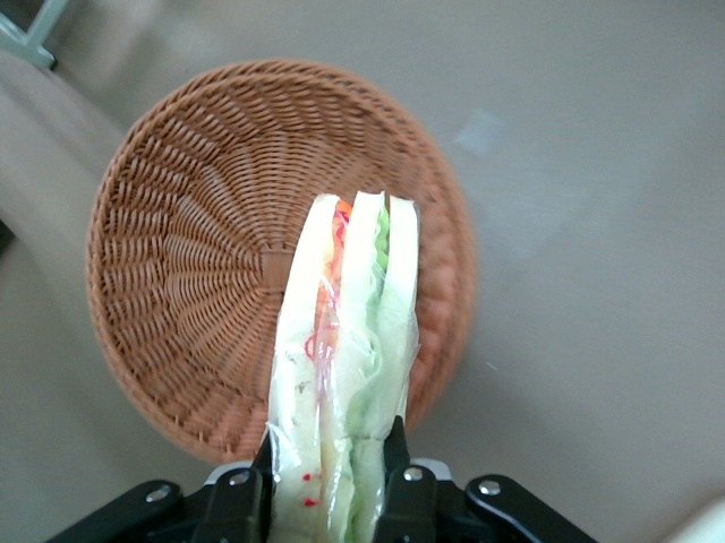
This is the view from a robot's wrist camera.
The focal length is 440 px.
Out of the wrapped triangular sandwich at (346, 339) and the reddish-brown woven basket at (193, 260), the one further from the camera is the reddish-brown woven basket.
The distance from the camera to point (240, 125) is 32.6 centimetres.
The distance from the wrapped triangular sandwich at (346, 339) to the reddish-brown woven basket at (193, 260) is 24.9 centimetres.
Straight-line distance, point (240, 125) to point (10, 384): 34.1 centimetres.
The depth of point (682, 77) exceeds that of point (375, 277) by 13.5 centimetres.
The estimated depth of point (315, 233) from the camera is 16.9 centimetres.
